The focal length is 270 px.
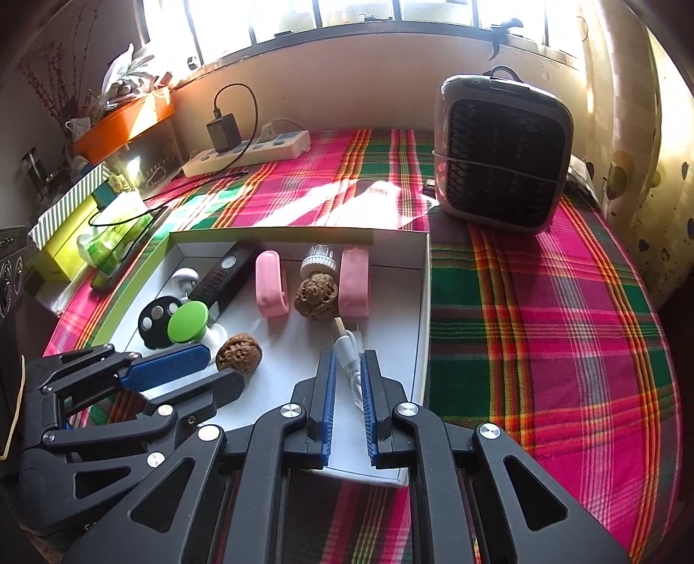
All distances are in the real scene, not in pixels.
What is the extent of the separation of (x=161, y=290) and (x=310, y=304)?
0.553 ft

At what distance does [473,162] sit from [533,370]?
0.15 metres

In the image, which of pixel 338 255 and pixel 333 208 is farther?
pixel 333 208

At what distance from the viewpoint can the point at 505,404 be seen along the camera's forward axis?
0.399 ft

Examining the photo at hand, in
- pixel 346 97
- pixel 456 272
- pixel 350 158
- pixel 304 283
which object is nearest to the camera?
pixel 304 283

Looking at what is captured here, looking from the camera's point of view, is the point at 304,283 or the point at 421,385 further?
the point at 304,283

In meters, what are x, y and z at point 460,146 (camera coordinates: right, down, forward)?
(0.088, -0.110, 0.168)

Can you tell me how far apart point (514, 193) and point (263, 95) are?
19.39 inches

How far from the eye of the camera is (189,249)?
232mm

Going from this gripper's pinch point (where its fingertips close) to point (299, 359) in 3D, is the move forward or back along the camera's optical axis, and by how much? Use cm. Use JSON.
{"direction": "forward", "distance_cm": 2.8}

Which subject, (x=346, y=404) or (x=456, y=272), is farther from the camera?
(x=456, y=272)

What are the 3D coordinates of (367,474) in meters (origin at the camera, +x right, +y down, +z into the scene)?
(0.011, 0.091, 0.110)

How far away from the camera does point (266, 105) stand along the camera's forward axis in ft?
1.40

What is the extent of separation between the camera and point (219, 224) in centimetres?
27.3

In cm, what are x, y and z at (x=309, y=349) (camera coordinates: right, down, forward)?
(-2.2, 3.6, 16.2)

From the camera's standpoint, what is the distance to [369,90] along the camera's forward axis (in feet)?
1.24

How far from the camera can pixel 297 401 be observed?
86 millimetres

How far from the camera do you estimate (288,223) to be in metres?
0.25

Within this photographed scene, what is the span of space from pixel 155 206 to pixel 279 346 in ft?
1.29

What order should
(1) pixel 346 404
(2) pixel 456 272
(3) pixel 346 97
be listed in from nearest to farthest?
(1) pixel 346 404, (2) pixel 456 272, (3) pixel 346 97

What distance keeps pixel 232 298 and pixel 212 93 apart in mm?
521

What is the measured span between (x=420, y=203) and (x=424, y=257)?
99 mm

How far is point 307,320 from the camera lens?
0.17 metres

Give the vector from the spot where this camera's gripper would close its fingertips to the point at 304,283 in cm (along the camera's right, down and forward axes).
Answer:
(-2.6, -4.1, 3.4)

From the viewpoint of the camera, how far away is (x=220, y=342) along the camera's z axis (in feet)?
0.56

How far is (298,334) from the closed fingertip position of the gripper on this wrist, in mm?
51

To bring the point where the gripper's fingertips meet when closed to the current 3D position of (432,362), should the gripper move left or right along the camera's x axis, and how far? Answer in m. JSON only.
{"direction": "right", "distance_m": 0.050}
